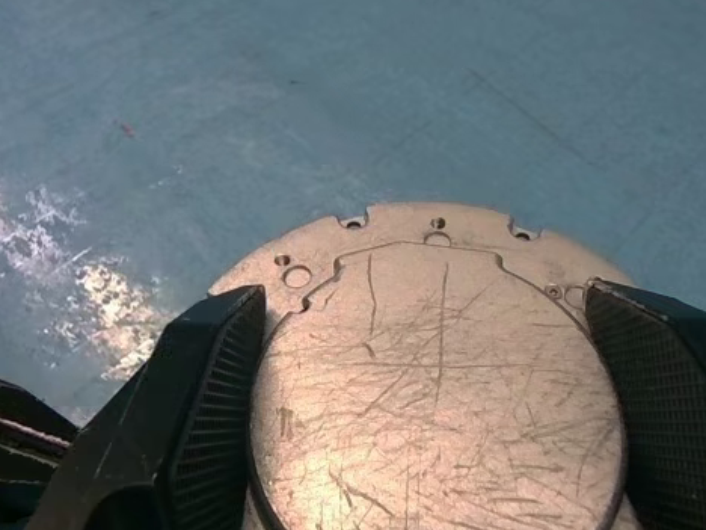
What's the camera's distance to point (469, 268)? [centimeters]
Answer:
10.6 cm.
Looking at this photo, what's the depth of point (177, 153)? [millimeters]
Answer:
193 mm.
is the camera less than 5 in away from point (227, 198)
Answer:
Nope.
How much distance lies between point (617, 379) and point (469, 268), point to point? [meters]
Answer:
0.030 m.
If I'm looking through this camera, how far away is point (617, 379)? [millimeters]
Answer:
91 mm.
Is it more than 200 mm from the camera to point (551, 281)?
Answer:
Nope.
